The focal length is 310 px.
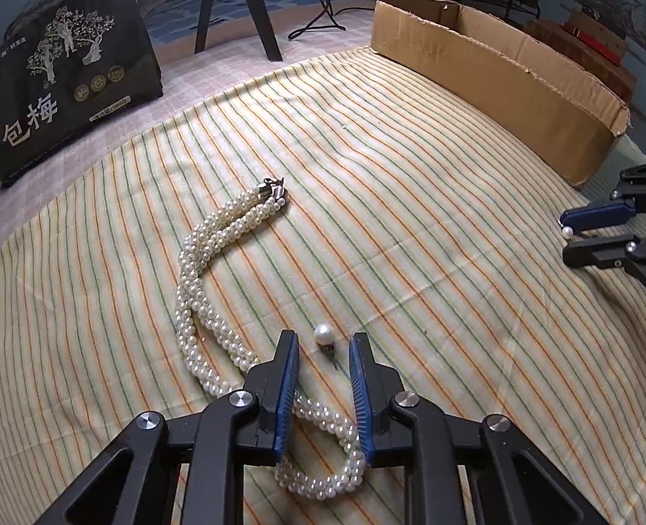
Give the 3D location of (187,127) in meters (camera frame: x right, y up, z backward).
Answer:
(-0.105, 0.105, -0.204)

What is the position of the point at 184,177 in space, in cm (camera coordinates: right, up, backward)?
(-8.7, 5.4, -17.4)

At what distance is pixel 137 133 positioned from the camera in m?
0.21

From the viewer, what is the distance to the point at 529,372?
0.12 meters

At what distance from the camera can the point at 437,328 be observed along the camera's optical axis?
5.04 inches

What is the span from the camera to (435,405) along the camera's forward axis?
73mm

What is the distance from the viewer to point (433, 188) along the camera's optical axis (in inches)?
6.65

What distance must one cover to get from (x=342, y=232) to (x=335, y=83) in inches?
6.34

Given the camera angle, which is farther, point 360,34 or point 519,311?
point 360,34

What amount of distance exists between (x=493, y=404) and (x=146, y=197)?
22.1 centimetres

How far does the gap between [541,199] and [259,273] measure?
19.0 centimetres

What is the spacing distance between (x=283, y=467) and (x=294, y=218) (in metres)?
0.12

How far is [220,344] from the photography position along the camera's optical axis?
0.12 metres

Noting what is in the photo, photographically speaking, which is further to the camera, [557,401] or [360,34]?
[360,34]

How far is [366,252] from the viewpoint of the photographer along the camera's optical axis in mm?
147

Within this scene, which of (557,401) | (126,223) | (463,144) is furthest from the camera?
(463,144)

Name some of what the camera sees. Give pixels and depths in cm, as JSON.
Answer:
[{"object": "pearl earring", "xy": [324, 335], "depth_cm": 12.3}]

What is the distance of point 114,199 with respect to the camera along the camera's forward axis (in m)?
0.17
